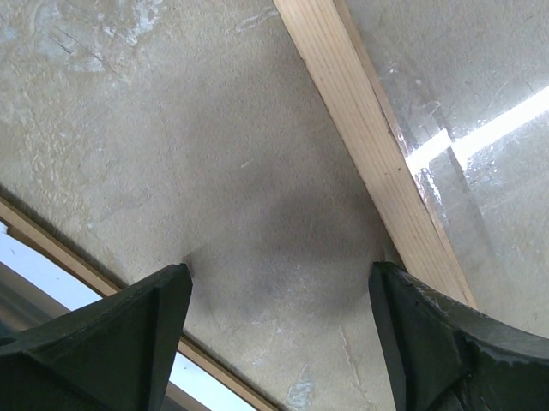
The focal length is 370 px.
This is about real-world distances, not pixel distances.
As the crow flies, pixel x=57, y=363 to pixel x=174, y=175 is 8.1 cm.
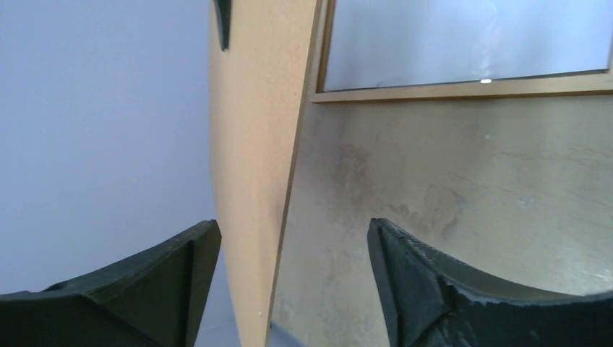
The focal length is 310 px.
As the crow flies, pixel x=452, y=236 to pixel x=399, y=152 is 14.1 cm.
